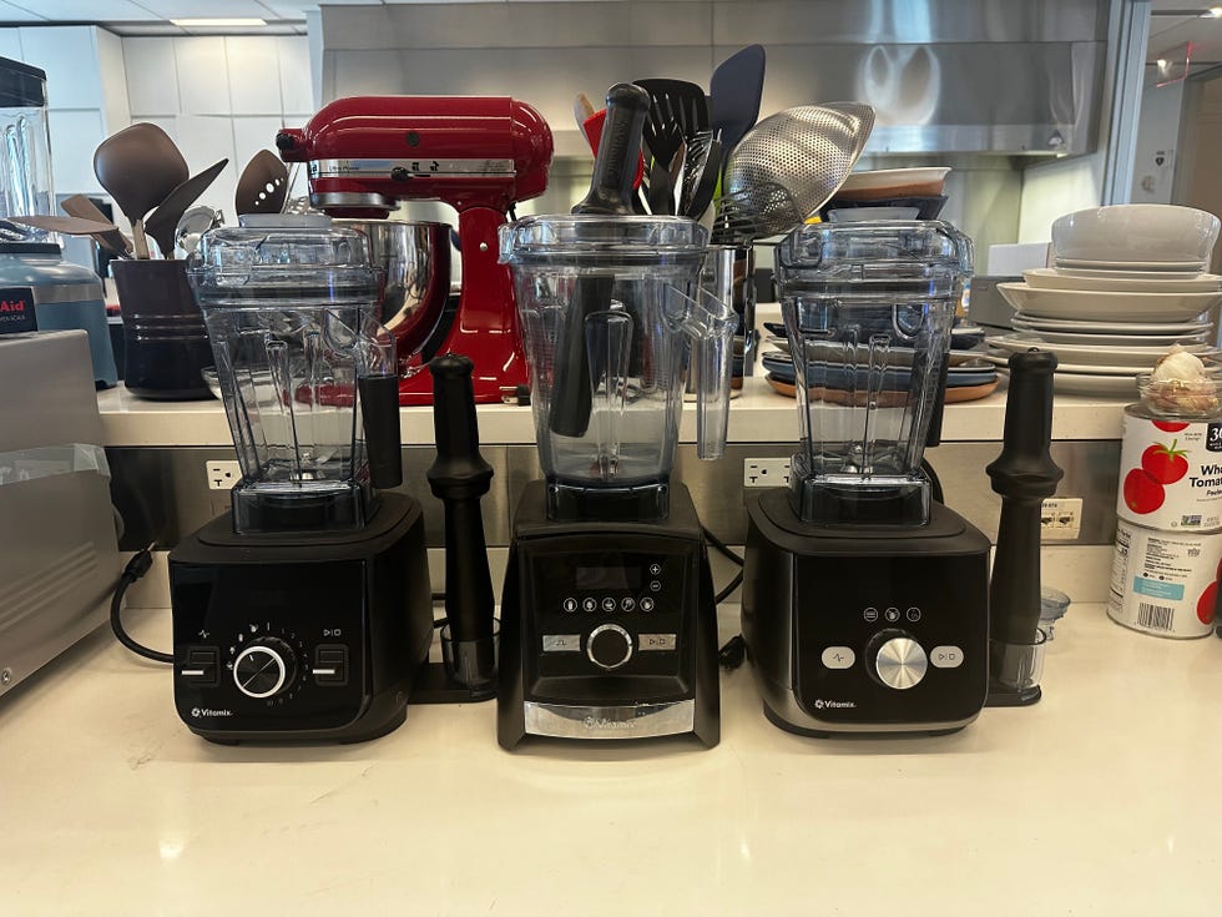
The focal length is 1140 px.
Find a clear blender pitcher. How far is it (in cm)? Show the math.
Location: (301, 371)
Opposite edges: (276, 216), (328, 528)
Size in pixels = √((328 − 276)² + (528 − 216)²) = 316 px
Physical size ≈ 29.8 cm
Distance = focal length × physical size / size in pixels = 1140 × 29.8 / 316 = 107.5 cm
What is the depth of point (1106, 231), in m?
1.315
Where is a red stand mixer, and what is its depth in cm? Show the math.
Location: (450, 174)
Opposite edges: (383, 96), (525, 383)
Size in pixels = √((525 − 383)² + (383 − 96)²) = 320 px
Physical size ≈ 36.6 cm
Distance = focal length × physical size / size in pixels = 1140 × 36.6 / 320 = 130.4 cm
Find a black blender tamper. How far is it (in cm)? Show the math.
Location: (1020, 532)
Opposite edges: (1010, 704), (1033, 349)
Size in pixels = √((1033 − 1010)² + (704 − 349)²) = 356 px
Physical size ≈ 32.7 cm
Distance = focal length × physical size / size in pixels = 1140 × 32.7 / 356 = 104.7 cm
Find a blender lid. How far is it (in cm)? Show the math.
Location: (602, 240)
Opposite edges: (500, 242), (707, 240)
Size in pixels = √((707 − 500)² + (242 − 240)²) = 207 px
Physical size ≈ 17.9 cm
Distance = focal length × physical size / size in pixels = 1140 × 17.9 / 207 = 98.6 cm
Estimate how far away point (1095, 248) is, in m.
1.334
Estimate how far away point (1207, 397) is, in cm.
118.2
